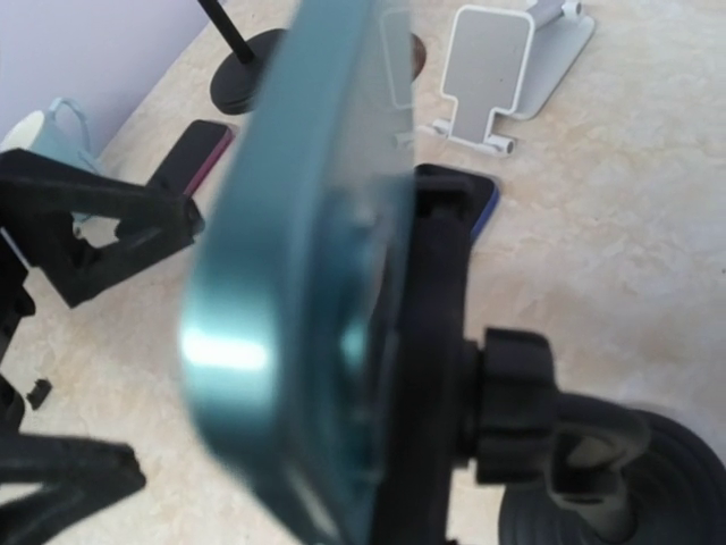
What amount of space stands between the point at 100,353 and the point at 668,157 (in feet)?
1.53

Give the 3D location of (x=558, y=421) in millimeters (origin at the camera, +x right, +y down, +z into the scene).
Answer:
(36, 26, 98)

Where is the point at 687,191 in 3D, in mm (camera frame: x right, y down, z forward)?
(194, -48, 310)

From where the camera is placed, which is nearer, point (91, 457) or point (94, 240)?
point (91, 457)

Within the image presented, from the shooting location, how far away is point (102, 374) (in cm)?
46.4

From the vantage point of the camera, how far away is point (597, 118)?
0.36m

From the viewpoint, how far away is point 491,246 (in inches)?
13.97

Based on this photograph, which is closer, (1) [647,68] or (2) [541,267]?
(2) [541,267]

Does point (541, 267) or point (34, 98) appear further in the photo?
point (34, 98)

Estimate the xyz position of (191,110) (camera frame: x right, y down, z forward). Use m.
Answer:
(-0.184, -0.179, 0.615)

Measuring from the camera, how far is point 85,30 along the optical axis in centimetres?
64.7

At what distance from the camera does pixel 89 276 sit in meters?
0.21

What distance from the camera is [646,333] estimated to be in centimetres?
28.4

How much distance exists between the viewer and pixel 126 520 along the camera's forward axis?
1.236 feet

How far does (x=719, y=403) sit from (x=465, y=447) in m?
0.23

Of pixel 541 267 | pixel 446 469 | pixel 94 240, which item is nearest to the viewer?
pixel 446 469

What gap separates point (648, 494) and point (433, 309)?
206 mm

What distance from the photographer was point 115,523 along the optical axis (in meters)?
0.38

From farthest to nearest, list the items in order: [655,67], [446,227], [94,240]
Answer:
[94,240], [655,67], [446,227]

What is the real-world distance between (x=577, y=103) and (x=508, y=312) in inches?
6.41

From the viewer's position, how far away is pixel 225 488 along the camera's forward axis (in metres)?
0.35

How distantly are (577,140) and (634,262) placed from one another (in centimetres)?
10.1

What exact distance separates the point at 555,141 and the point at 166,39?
0.58 metres
